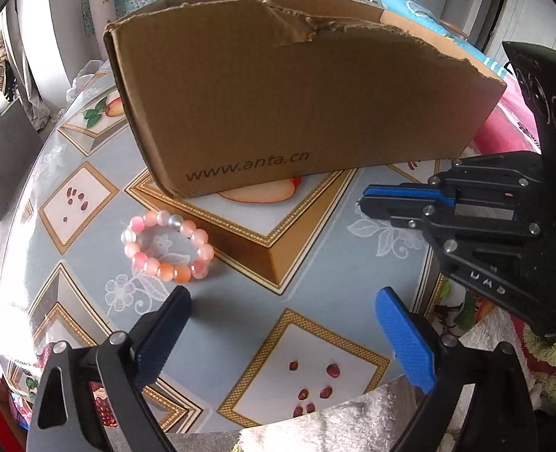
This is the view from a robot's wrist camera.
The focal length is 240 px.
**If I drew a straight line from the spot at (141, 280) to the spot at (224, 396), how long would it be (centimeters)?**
Around 8.0 centimeters, point to point.

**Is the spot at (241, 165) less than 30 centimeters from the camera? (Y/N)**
Y

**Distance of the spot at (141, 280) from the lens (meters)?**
About 0.119 meters.

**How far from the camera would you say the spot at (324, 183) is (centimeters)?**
Roughly 16.7 centimeters.

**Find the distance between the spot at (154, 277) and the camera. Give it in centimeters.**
12.1 centimeters from the camera.

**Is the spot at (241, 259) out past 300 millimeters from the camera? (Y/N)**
N

